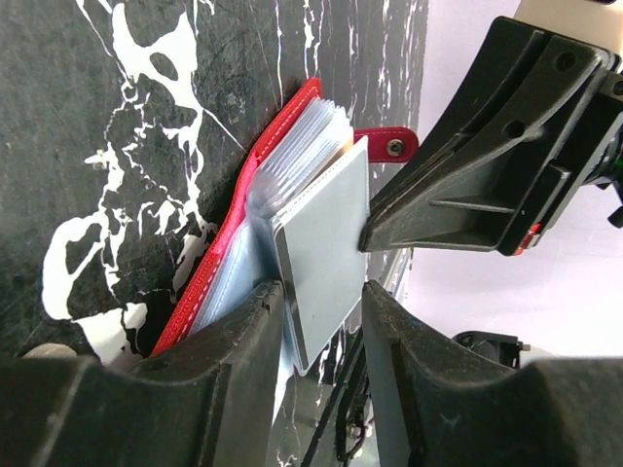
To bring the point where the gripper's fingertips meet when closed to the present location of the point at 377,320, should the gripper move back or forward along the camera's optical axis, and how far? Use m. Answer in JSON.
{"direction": "back", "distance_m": 0.040}

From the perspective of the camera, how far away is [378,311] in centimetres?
11.0

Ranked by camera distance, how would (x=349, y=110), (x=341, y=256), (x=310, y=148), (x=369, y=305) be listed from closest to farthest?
1. (x=369, y=305)
2. (x=310, y=148)
3. (x=341, y=256)
4. (x=349, y=110)

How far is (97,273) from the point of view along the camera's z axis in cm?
8.9

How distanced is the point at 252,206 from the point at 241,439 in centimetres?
7.0

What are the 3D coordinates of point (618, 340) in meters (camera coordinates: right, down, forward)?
(0.475, 0.165, 0.624)

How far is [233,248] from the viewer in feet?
0.411

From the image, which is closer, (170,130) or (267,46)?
(170,130)

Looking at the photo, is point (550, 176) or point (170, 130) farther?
point (550, 176)

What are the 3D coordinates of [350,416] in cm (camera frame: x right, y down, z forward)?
(3.5, 16.4, 37.2)

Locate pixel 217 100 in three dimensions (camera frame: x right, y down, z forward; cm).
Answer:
(-2.7, -3.8, 12.1)

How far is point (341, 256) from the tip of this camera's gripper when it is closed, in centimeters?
2.7

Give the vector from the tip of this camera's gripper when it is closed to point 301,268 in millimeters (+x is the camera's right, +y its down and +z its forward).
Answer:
(-7, -7, -3)

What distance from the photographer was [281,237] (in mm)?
132

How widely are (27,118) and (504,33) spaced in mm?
194

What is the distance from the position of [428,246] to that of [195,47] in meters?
0.136

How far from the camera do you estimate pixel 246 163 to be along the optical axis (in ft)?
0.455

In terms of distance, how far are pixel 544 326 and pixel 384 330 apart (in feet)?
2.225

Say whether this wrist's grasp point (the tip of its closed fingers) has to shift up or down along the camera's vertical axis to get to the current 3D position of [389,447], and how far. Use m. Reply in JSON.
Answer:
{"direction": "down", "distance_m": 0.027}

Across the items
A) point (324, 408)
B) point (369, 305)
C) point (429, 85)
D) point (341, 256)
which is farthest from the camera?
point (429, 85)

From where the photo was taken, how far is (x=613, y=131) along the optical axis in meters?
0.183

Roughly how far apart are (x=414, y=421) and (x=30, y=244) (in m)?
0.071

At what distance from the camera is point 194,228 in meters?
0.120

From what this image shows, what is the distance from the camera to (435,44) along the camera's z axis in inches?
20.80

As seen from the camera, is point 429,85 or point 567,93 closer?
point 567,93

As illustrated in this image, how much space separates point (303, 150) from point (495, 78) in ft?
0.342

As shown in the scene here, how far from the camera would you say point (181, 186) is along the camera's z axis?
11.1 cm
